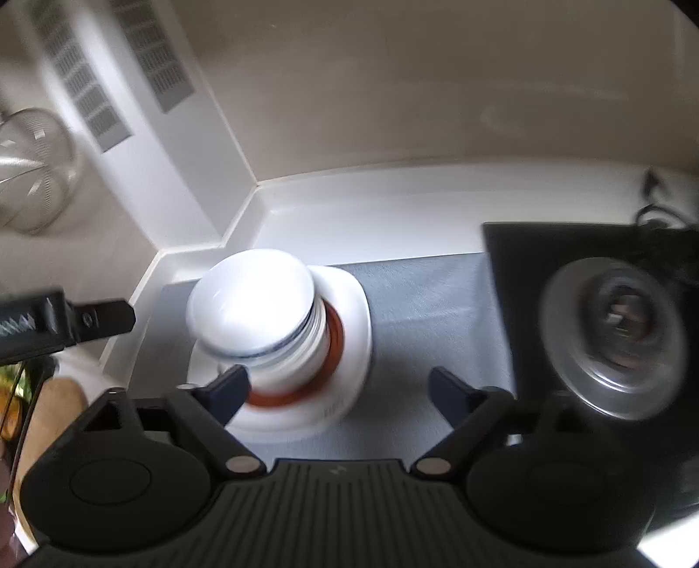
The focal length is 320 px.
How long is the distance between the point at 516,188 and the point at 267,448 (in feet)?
1.639

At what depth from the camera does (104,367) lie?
1.249 feet

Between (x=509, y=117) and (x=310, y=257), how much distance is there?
36.0 centimetres

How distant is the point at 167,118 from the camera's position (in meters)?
0.338

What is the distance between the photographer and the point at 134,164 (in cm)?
36.0

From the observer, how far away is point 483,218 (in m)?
0.432

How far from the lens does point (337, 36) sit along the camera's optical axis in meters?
0.323

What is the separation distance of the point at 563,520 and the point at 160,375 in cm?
47.3

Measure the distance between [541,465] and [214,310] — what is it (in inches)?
11.16

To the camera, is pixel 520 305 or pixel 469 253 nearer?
pixel 520 305

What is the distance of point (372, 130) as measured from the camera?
0.435 metres

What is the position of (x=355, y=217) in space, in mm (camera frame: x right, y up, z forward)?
(23, 116, 503)

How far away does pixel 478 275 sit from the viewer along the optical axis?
0.368 m

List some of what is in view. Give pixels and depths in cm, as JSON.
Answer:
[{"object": "burner", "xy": [612, 332], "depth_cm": 24.0}, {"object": "white plate", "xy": [350, 306], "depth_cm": 35.7}]

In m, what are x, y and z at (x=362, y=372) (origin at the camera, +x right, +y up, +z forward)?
(0.021, -0.076, 0.302)

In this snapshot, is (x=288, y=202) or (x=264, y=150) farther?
(x=288, y=202)

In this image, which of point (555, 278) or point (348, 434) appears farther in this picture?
point (555, 278)

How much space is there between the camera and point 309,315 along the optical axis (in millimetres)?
290
